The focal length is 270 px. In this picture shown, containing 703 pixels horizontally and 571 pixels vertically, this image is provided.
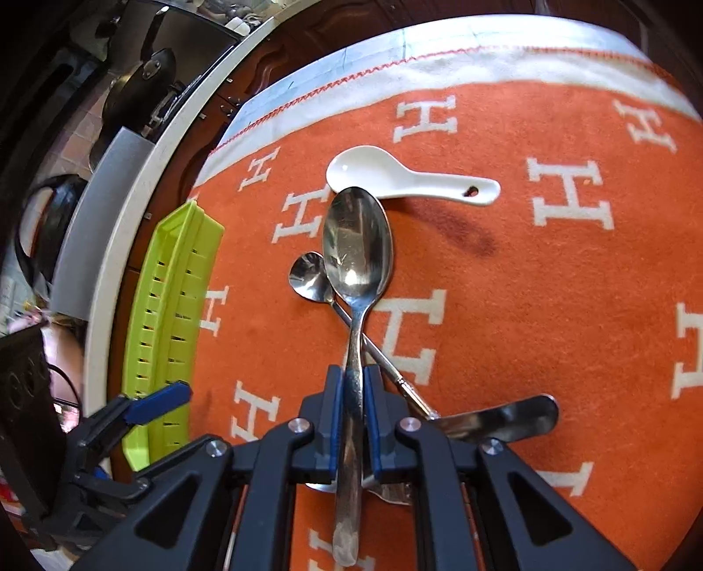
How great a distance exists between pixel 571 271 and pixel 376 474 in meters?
0.113

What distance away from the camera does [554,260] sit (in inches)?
3.76

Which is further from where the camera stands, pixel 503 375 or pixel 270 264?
pixel 270 264

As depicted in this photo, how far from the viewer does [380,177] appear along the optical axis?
147 millimetres

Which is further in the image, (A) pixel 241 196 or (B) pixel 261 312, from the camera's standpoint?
(A) pixel 241 196

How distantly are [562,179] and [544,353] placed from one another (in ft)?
0.297

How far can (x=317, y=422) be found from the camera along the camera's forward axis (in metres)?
0.081

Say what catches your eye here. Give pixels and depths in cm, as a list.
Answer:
- white ceramic spoon (395, 177): 14.0 cm
- large steel spoon (357, 245): 13.5 cm
- small steel spoon (307, 274): 15.7 cm

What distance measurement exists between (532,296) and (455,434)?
0.067 metres

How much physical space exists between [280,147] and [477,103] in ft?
0.623

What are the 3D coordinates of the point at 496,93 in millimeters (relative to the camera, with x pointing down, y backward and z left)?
(-148, -125, -102)

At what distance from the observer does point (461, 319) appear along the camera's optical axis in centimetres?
11.3

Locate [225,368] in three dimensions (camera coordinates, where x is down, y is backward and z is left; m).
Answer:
(0.051, -0.191, 0.100)

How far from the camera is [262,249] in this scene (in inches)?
7.86

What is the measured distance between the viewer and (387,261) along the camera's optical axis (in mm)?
131

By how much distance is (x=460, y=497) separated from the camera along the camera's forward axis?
47 millimetres

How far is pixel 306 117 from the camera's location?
22.9cm

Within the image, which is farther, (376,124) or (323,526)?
(376,124)
